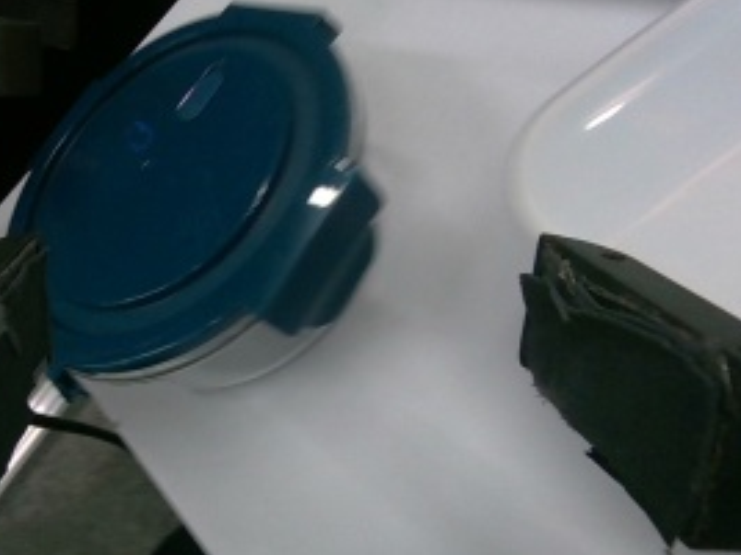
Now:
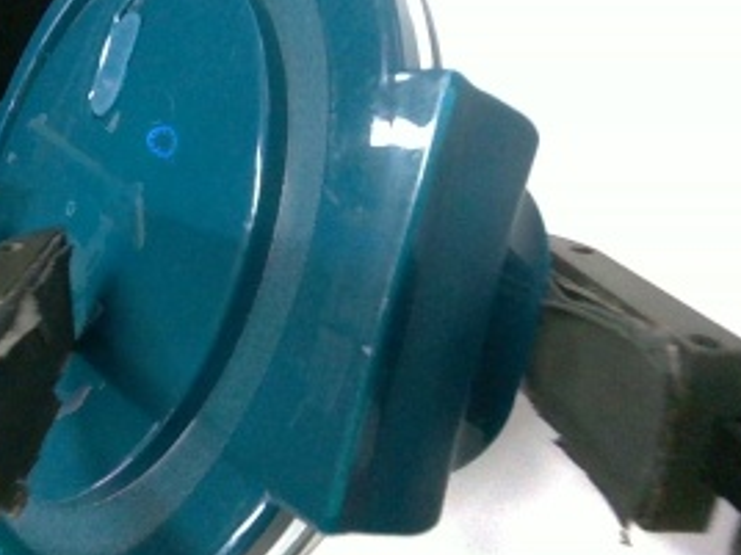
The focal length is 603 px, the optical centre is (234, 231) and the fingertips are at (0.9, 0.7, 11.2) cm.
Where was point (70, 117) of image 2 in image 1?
[160, 110]
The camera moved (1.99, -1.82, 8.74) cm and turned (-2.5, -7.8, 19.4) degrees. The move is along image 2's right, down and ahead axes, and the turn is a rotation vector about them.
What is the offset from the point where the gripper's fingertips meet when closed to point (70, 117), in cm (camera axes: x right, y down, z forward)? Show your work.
Match in image 1: (160, 110)
Lens distortion: small
Without the rotation = (160, 110) rotated by (2.5, 7.8, -19.4) degrees = (200, 102)
Parallax in x = 200 − 70 = 130 px
Pixels from centre = 200 − 234 = -34 px
Depth = (focal length × move right − pixels from centre × move ahead) / parallax = (603 × 1.99 − (-34) × 8.74) / 130 = (1199.97 − (-297.16)) / 130 = 1497.13 / 130 = 11.5 cm
Right of the camera = (x − centre x) × depth / focal length = (70 − 234) × 11.5 / 603 = -3.1 cm
Down from the camera = (y − centre y) × depth / focal length = (117 − 231) × 11.5 / 603 = -2.2 cm
Offset = (right, down, depth) − fingertips = (-3.1, -2.2, 11.5) − (0.9, 0.7, 11.2) = (-4.0, -2.9, 0.3) cm
Between the fingers? no
